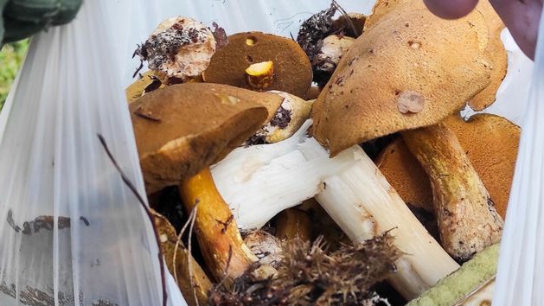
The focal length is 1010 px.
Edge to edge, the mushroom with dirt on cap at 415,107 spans 6.8 cm.
